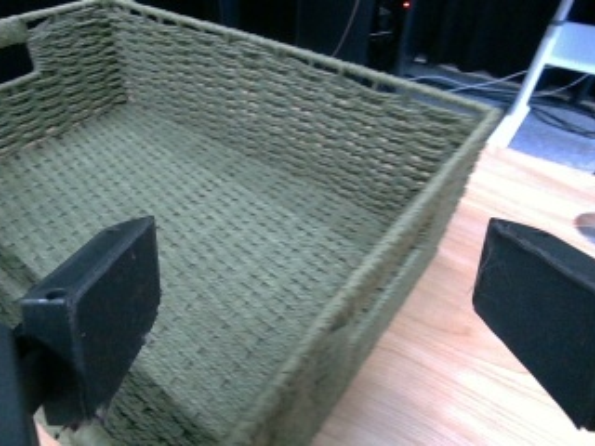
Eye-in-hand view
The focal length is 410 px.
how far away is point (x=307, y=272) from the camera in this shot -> about 0.292 m
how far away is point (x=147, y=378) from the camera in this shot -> about 0.229 m
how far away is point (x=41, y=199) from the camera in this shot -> about 0.336 m
